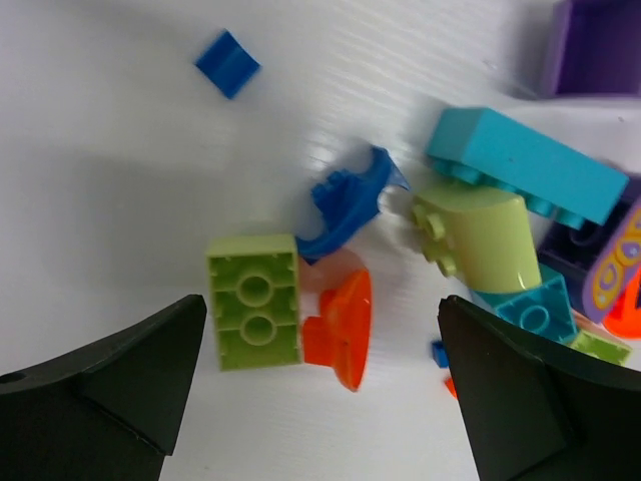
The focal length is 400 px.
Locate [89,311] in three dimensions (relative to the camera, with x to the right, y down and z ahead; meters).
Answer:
(-0.095, 0.026, 0.156)

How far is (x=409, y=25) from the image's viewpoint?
14.2 cm

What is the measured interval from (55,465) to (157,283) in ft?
0.312

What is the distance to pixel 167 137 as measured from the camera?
5.58 inches

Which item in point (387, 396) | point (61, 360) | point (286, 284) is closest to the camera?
point (61, 360)

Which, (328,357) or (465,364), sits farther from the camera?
(328,357)

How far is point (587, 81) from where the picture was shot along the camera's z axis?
0.423 feet

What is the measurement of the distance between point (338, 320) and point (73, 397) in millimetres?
97

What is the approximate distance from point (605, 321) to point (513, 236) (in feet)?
0.301

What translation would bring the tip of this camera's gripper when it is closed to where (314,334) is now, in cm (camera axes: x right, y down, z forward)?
(-0.2, 1.4, 1.0)

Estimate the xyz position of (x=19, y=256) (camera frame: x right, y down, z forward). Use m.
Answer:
(-0.116, 0.004, 0.146)

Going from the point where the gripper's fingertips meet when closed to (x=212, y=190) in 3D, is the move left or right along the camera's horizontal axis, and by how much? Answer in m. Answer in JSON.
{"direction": "left", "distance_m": 0.041}

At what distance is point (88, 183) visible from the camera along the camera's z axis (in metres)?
0.142

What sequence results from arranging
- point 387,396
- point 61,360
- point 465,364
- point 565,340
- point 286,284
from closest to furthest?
point 61,360 < point 465,364 < point 286,284 < point 565,340 < point 387,396

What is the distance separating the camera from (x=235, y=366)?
147 millimetres

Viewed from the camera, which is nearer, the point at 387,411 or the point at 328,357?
the point at 328,357

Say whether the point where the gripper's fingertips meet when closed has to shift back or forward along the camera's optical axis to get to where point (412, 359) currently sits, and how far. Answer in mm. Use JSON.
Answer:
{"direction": "forward", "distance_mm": 37}

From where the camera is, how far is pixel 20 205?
0.141 meters

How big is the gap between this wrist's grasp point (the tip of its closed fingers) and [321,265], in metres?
0.021

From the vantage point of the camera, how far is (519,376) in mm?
88

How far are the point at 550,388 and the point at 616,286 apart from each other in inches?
4.12

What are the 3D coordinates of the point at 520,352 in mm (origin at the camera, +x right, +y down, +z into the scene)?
(44, 24, 89)

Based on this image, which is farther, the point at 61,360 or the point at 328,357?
the point at 328,357

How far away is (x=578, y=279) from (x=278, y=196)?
0.402 ft

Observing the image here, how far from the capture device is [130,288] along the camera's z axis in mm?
156

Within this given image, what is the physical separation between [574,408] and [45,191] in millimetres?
170

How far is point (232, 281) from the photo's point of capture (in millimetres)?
143
